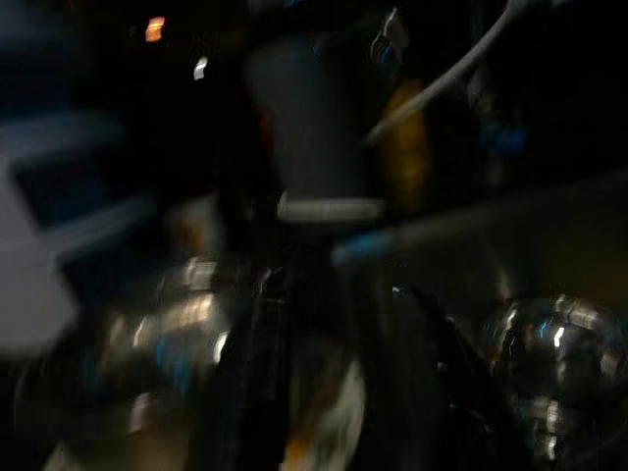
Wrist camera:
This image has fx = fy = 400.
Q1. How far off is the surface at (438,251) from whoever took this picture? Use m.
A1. 0.533 m

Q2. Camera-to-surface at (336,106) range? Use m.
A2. 0.496 m

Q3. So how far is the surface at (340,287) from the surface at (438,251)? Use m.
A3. 0.161 m

